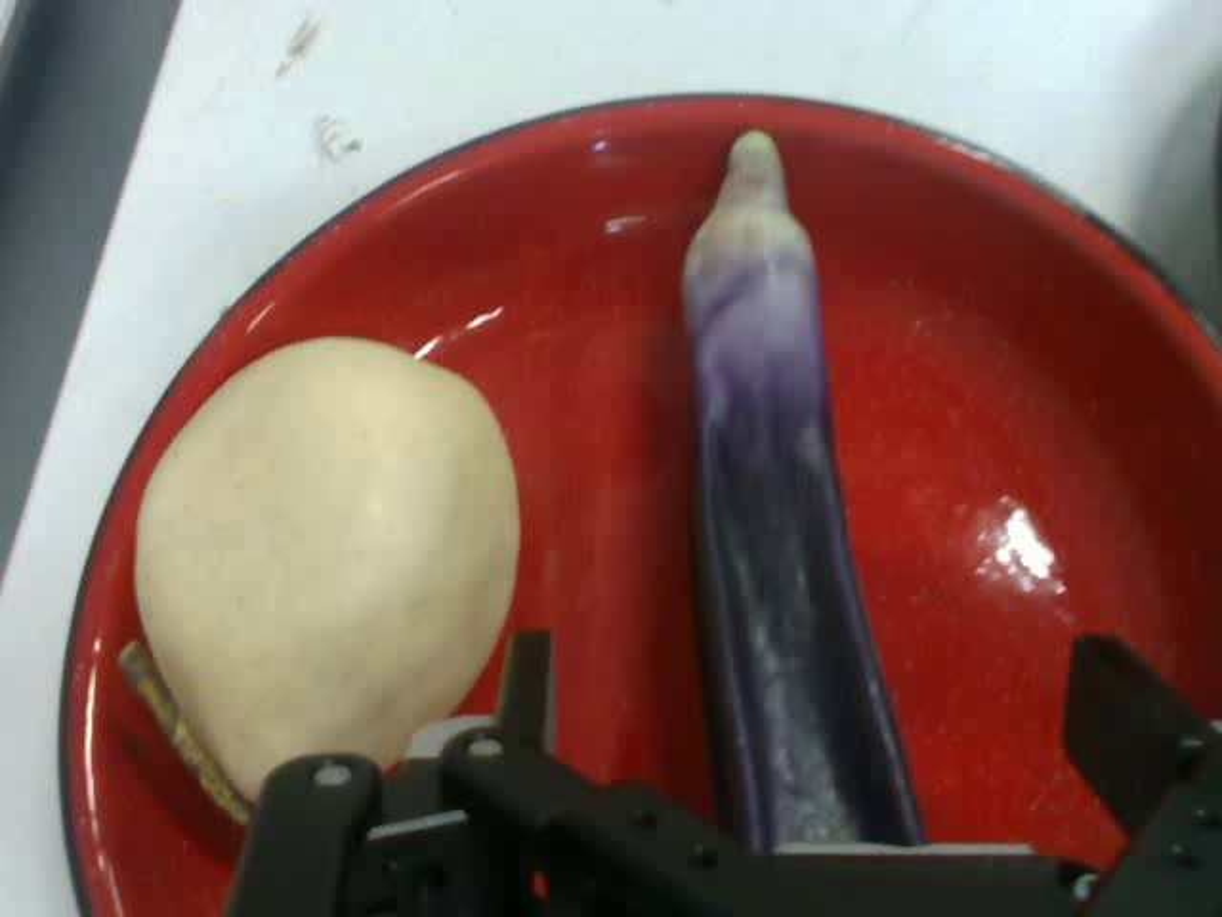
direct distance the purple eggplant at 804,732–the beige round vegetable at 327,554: 9.0cm
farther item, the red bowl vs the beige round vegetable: the red bowl
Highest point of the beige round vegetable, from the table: 6.8cm
